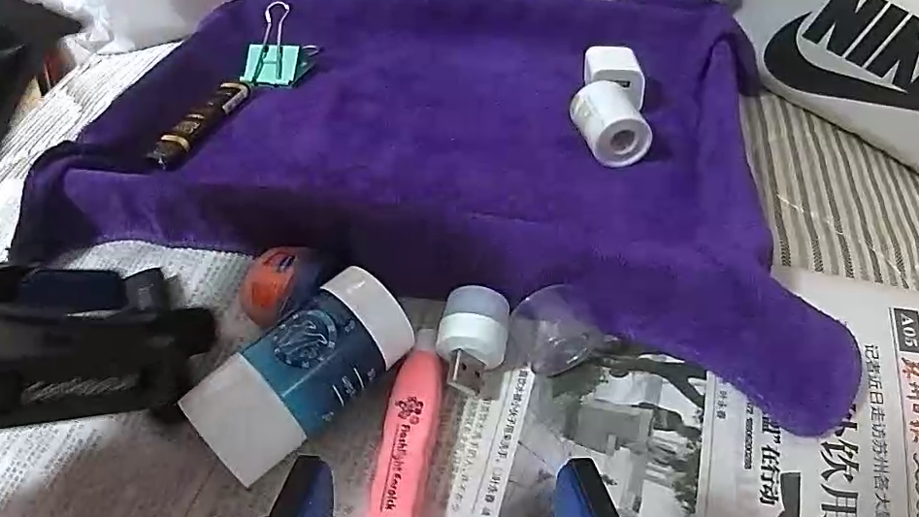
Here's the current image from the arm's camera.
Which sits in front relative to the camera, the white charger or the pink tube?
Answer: The pink tube.
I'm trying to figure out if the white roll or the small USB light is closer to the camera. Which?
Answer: That would be the small USB light.
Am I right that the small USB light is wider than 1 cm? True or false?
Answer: true
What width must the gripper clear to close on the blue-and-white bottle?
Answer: Roughly 3.4 cm.
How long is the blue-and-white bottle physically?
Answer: It's about 7.4 cm long.
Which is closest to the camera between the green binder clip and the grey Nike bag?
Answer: I'd say the grey Nike bag.
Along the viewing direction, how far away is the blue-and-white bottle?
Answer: About 17.6 cm from the camera.
